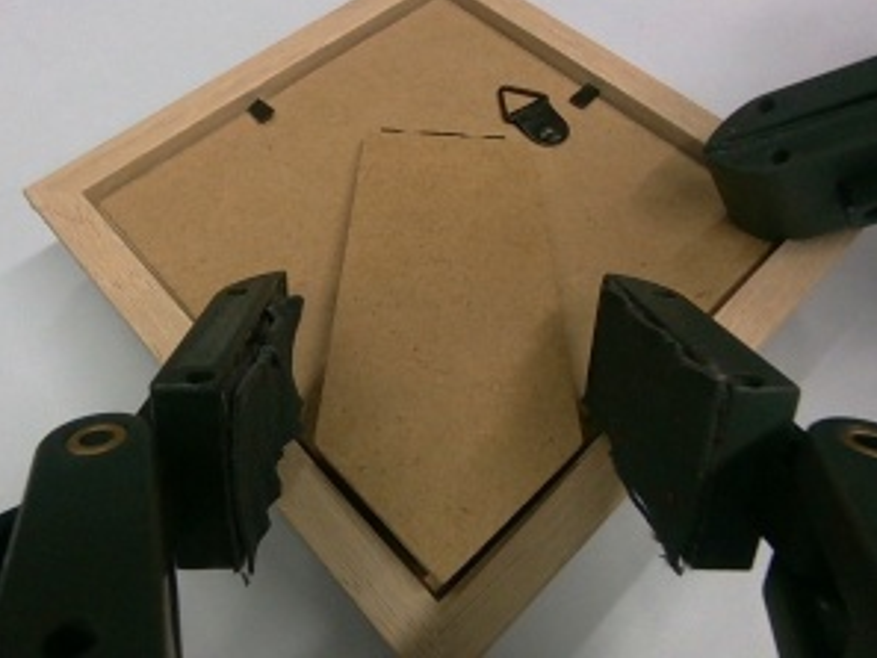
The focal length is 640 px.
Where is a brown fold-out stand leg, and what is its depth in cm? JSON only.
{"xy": [447, 432], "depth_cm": 9.9}
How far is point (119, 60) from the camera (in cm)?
19.4
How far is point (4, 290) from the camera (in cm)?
15.3
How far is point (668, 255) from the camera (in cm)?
12.3
